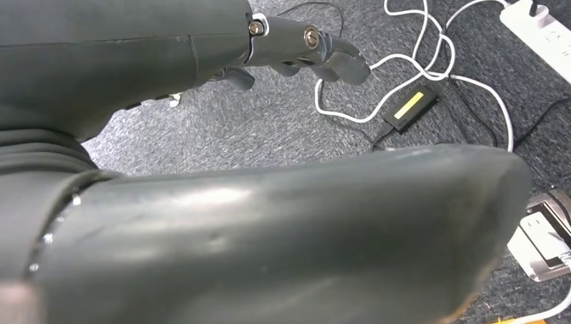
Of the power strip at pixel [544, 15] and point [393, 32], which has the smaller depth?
It's the power strip at pixel [544, 15].
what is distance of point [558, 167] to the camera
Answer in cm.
It's 44.9 cm away.
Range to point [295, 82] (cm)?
79.1 cm from the camera.
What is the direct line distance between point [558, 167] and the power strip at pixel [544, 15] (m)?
Roughly 0.283 m in a straight line.
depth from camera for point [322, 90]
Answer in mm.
Depth: 736 mm.
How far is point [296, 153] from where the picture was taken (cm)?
Maybe 70.5 cm.
